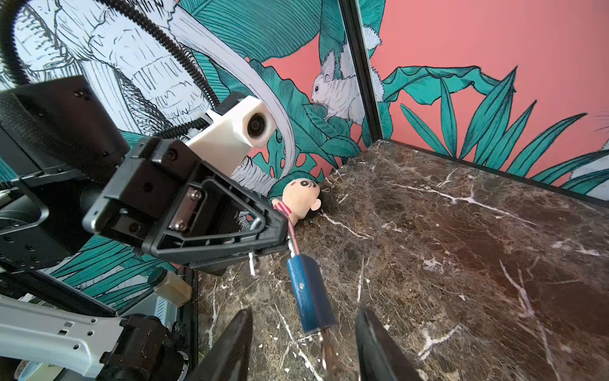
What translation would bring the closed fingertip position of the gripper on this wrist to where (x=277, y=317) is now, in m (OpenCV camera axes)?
(-0.047, 0.171, 0.328)

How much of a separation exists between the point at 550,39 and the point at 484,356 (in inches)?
17.10

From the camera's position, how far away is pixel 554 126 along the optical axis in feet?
1.19

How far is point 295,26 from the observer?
552 mm

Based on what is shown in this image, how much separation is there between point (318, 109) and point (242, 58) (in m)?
0.25

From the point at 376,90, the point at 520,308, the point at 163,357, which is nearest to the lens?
the point at 520,308

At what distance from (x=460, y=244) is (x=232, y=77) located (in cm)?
60.2

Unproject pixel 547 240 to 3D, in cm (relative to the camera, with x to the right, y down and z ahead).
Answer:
(37.9, 6.1, 32.8)

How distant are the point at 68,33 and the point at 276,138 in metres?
0.45

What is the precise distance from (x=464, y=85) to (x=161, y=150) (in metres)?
0.57

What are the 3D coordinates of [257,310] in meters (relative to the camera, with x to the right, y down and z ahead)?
(-0.094, 0.224, 0.452)

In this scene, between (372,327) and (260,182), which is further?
(260,182)

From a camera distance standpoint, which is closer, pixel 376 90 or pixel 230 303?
pixel 230 303

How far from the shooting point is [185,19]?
45.7 centimetres

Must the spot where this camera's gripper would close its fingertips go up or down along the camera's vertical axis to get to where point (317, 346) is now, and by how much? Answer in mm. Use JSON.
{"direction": "down", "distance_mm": 183}

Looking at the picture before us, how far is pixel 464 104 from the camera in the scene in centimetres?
46.8

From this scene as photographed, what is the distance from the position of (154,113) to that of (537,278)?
2.510 ft

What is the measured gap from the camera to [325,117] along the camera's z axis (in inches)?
26.90

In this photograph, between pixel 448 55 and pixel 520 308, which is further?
pixel 448 55

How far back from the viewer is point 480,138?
1.563 feet

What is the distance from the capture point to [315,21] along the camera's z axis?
22.34 inches

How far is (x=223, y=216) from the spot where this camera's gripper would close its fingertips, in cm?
9.5

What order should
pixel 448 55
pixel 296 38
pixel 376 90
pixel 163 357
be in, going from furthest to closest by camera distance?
pixel 376 90
pixel 296 38
pixel 448 55
pixel 163 357

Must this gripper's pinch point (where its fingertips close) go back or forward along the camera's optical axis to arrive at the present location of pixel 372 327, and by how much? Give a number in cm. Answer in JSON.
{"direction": "back", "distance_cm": 1.9}

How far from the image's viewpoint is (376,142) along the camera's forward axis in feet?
2.38

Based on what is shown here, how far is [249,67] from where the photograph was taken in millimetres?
543

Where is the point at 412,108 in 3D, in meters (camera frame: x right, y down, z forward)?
(0.307, -0.233, 0.592)
